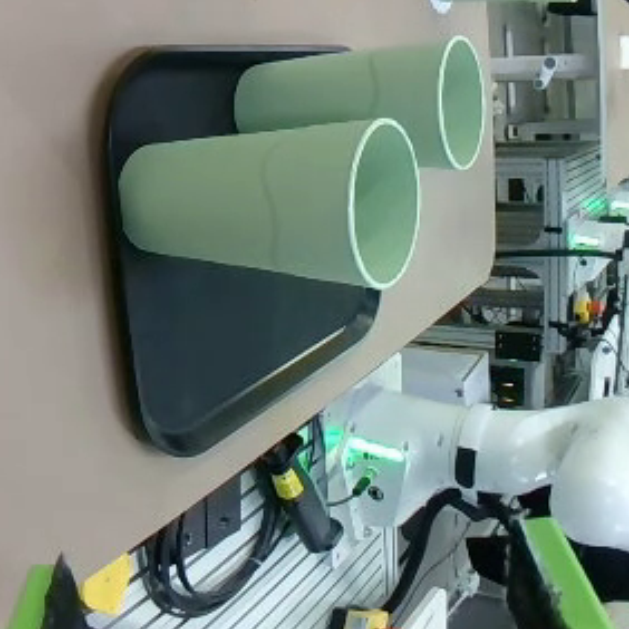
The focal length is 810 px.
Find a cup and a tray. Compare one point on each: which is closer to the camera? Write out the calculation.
Cup: pixel (429, 88), depth ≈ 47.0 cm
Tray: pixel (219, 337), depth ≈ 55.1 cm
Comparison: 47.0 < 55.1
Answer: cup
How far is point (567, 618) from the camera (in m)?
0.100
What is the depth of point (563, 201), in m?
2.561
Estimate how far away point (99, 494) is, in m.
0.458
